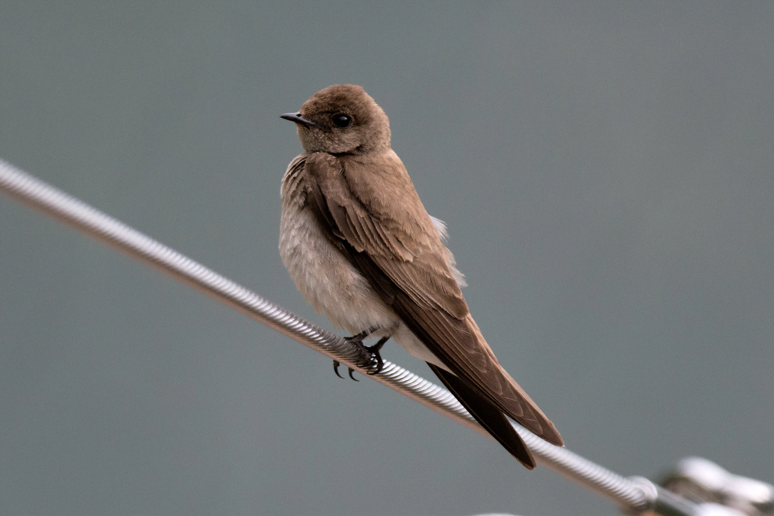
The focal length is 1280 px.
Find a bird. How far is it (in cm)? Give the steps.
Position in the image: (388, 261)
Edges: (295, 112), (530, 468)
Span in pixels = √((530 − 295)² + (468 − 112)²) = 427 px
True span ≈ 12.5 cm
Depth = focal length × true span ÷ span in pixels = 1280 × 12.5 ÷ 427 = 37.5 cm
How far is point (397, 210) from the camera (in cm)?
38.3
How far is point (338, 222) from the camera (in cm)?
37.4
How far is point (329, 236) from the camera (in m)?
0.375
